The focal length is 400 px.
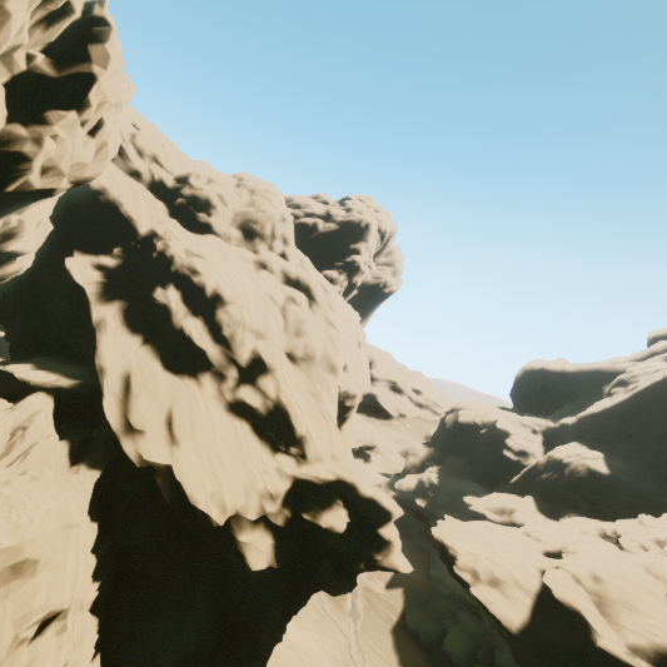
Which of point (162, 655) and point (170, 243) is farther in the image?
point (170, 243)

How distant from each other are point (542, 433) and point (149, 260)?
6445 centimetres

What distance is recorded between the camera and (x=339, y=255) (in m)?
54.6

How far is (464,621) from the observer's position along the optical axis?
150 ft

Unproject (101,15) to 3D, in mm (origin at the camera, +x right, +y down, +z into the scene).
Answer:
(-10435, -14288, 17580)

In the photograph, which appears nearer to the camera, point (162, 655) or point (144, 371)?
point (162, 655)

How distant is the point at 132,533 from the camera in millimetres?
20912

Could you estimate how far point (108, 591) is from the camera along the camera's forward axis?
2023 cm

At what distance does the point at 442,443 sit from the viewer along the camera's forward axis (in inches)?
3049

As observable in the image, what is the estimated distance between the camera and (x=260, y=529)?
76.0ft

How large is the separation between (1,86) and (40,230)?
1037 centimetres

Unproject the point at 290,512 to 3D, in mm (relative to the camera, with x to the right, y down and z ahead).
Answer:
(-2662, 10922, 24472)

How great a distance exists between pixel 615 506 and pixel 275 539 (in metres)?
45.7

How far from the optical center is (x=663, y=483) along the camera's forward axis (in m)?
50.6

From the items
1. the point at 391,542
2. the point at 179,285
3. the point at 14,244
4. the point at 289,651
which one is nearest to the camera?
the point at 14,244

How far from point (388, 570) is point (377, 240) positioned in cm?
4693

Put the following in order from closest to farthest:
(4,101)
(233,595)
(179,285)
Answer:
(4,101) → (233,595) → (179,285)

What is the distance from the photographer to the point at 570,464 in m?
53.0

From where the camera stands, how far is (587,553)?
3513cm

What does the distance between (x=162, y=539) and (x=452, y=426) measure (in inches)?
2547

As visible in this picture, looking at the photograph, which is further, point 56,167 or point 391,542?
point 391,542

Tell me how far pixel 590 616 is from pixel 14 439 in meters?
36.5

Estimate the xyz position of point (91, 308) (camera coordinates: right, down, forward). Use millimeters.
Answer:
(-16683, -1743, 27031)
